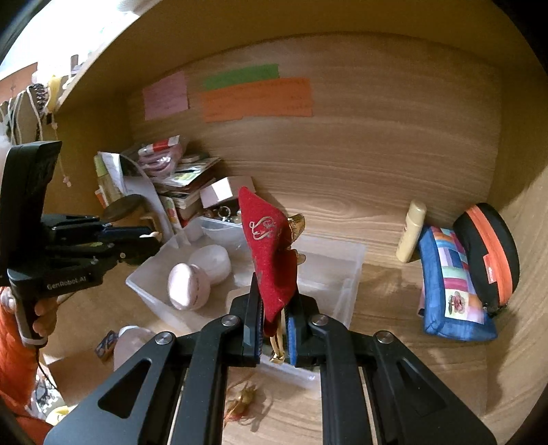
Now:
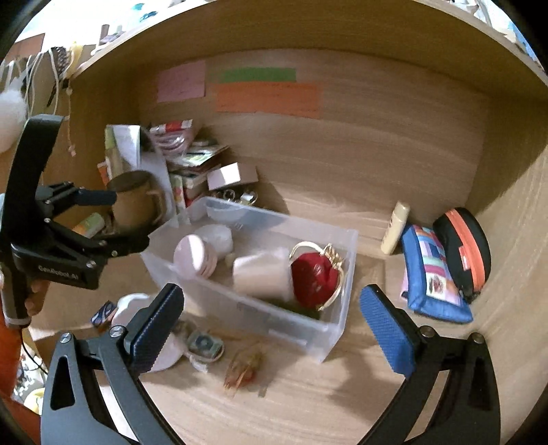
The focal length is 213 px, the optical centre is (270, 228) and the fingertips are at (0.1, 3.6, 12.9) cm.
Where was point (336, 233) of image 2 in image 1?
[342, 248]
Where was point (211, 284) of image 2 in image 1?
[202, 316]
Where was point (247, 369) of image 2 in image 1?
[238, 404]
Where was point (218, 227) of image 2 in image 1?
[214, 248]
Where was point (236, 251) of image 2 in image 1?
[235, 272]
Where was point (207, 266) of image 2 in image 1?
[198, 295]
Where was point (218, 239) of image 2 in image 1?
[214, 262]
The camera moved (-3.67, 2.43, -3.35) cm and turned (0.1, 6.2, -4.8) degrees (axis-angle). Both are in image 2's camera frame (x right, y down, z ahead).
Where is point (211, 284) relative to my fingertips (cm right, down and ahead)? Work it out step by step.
Match in image 1: (202, 316)
Lens distortion: too large to triangulate
Depth ≈ 19.4 cm
Right of the camera ≈ -5.7 cm
Down from the camera ≈ 5.4 cm
Offset = (right, down, depth) − fingertips = (-5.7, 5.4, 19.4) − (0.1, 3.6, 12.9) = (-5.8, 1.8, 6.5) cm
Is that point where the fingertips would close? no
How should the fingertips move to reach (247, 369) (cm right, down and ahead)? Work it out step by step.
Match in image 1: (238, 404)
Lens distortion: too large to triangulate
Depth ≈ 17.7 cm
Right of the camera ≈ -2.3 cm
Down from the camera ≈ 14.1 cm
Offset = (right, down, depth) − fingertips = (-2.3, 14.1, 17.7) − (0.1, 3.6, 12.9) = (-2.4, 10.5, 4.8) cm
Is that point where the fingertips would close? no
